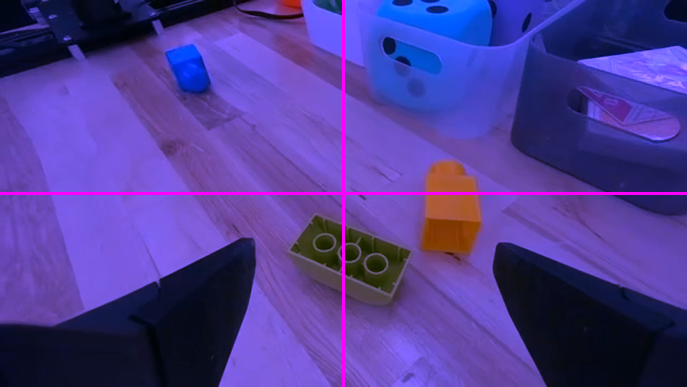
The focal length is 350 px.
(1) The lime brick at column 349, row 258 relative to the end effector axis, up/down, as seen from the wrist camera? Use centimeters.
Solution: 4.8 centimeters down
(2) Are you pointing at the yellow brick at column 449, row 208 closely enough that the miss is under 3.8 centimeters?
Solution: No
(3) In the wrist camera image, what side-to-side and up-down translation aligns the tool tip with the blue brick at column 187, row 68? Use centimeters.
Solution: 17.1 centimeters to the left and 5.3 centimeters up
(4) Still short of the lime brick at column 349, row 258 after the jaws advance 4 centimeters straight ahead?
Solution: Yes
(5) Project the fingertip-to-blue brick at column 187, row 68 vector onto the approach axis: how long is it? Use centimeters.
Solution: About 27.9 centimeters
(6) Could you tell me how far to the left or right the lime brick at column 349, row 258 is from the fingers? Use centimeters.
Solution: 0.8 centimeters to the left
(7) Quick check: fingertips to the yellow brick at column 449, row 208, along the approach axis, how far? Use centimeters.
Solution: About 9.1 centimeters
